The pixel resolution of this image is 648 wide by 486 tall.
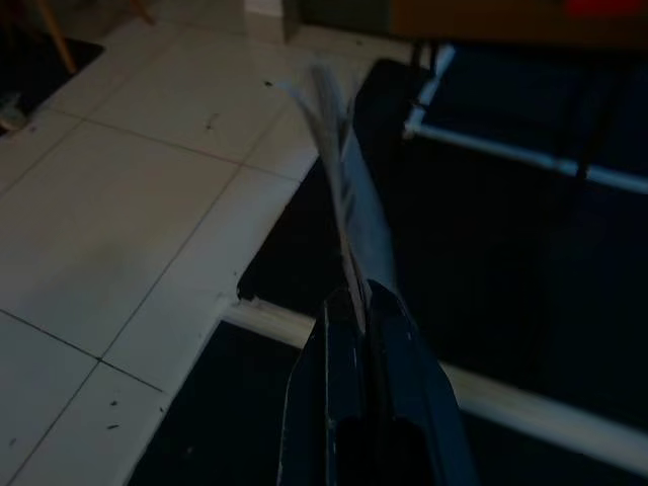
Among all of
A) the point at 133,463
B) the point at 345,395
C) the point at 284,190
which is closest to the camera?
the point at 345,395

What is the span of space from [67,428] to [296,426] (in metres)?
0.931

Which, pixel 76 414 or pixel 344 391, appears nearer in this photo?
pixel 344 391

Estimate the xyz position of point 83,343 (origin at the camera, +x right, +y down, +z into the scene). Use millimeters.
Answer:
(-505, 219, 864)

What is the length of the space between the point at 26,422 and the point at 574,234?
1162 mm

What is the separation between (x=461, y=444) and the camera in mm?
64

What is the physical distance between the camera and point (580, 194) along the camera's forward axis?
3.036ft

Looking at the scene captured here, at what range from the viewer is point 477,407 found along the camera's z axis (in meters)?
0.726

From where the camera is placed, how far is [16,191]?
109.3 cm

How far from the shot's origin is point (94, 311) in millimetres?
900

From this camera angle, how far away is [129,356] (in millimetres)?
845

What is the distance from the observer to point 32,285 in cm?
93.7

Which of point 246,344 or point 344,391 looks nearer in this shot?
point 344,391

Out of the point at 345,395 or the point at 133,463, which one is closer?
the point at 345,395

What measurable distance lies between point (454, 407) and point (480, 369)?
2.526 ft

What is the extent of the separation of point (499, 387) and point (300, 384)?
2.580ft

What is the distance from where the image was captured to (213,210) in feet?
3.356

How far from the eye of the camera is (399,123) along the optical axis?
109.8 centimetres

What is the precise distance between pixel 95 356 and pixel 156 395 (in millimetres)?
164

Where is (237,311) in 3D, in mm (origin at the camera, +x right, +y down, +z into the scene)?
(-178, 148, 850)

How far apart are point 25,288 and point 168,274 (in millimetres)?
327

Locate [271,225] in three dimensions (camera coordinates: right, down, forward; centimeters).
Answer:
(-12.3, -3.3, 97.3)

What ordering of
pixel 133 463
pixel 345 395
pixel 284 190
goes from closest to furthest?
pixel 345 395 → pixel 133 463 → pixel 284 190
